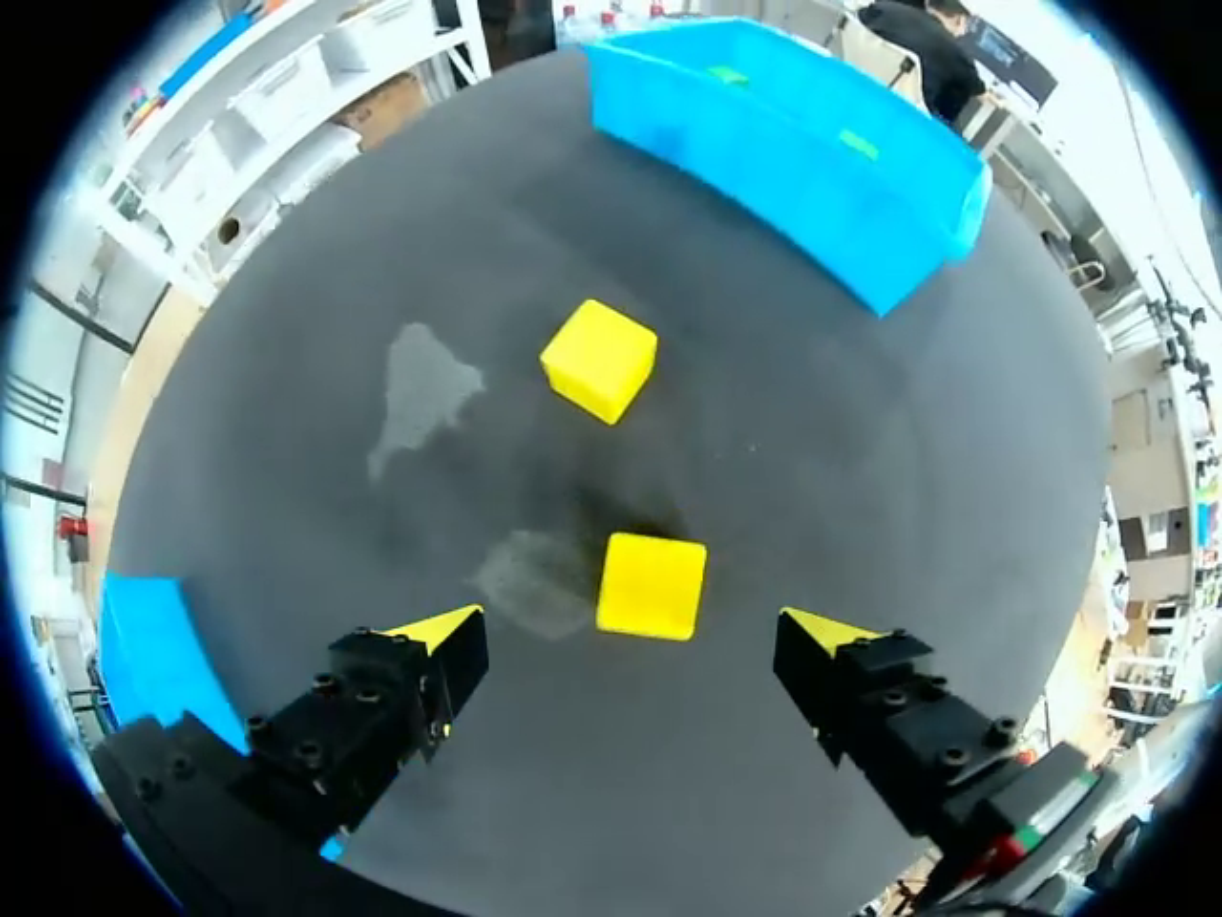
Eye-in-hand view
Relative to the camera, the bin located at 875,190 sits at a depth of 12 centimetres.
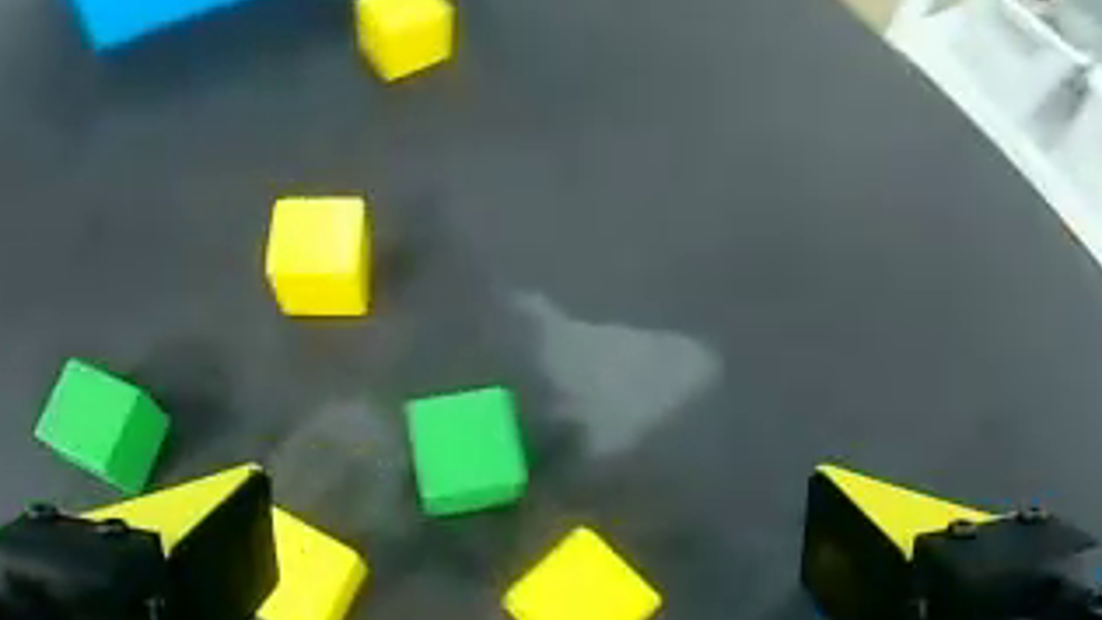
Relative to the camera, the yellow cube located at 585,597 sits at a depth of 18 centimetres.
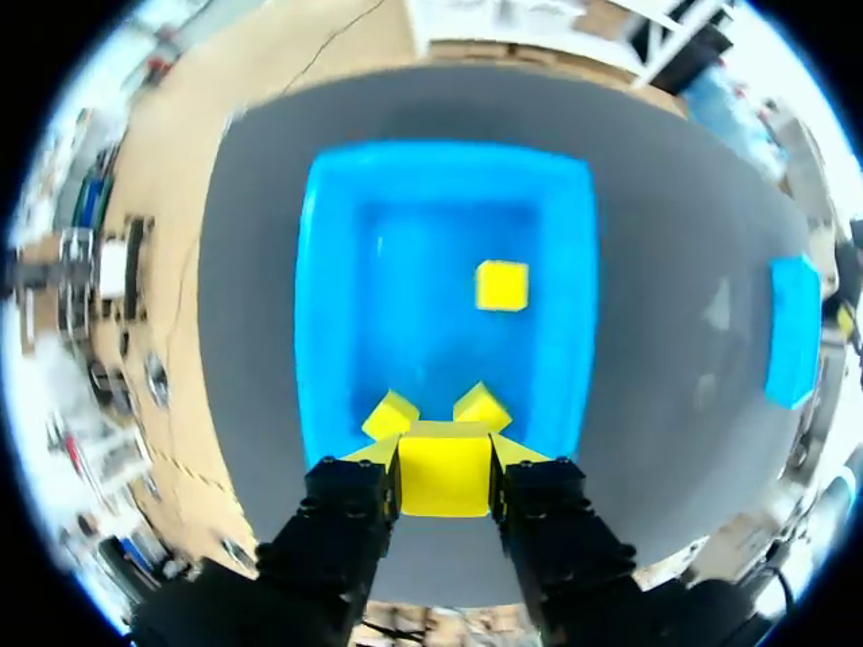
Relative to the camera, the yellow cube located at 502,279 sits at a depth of 18 centimetres.
